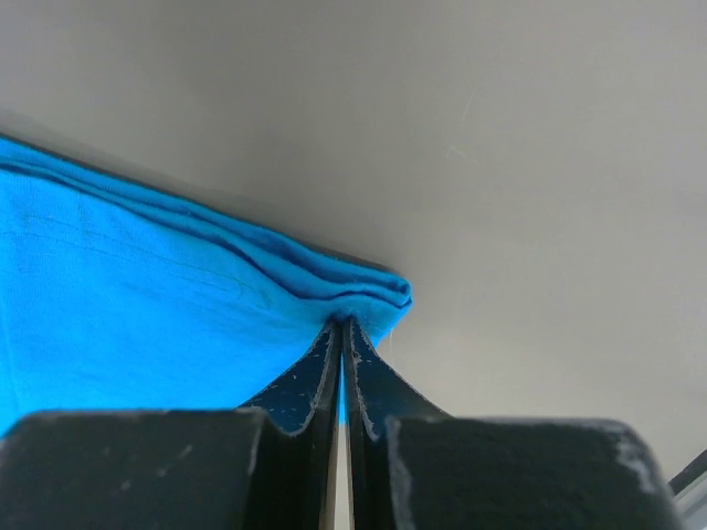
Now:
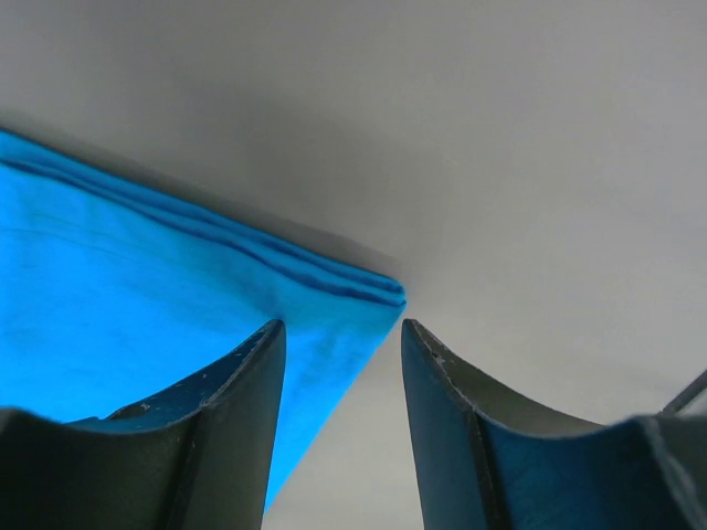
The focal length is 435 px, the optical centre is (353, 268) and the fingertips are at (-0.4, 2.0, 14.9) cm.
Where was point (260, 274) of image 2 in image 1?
[253, 277]
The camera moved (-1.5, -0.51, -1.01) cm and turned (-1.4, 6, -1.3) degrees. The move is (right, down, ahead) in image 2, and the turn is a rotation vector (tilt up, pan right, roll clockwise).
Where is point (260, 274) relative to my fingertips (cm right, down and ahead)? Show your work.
Match in image 1: (253, 277)
Lens distortion: small
Corrected for the turn = (253, 277) rotated by (1.4, -6, 1.3) degrees = (204, 264)
Parallax in x = 204 − 260 = -56 px
Pixels from centre = 204 − 353 = -149 px
Depth = (focal length × move right − pixels from centre × move ahead) ÷ parallax = (435 × (-1.5) − (-149) × (-1.01)) ÷ (-56) = (-652.5 − 150.49) ÷ (-56) = -802.99 ÷ (-56) = 14.3 cm
Right of the camera = (x − centre x) × depth ÷ focal length = (260 − 353) × 14.3 ÷ 435 = -3.1 cm
Down from the camera = (y − centre y) × depth ÷ focal length = (274 − 268) × 14.3 ÷ 435 = 0.2 cm
Offset = (right, down, depth) − fingertips = (-3.1, 0.2, 14.3) − (-0.4, 2.0, 14.9) = (-2.7, -1.8, -0.6) cm
Between the fingers? maybe
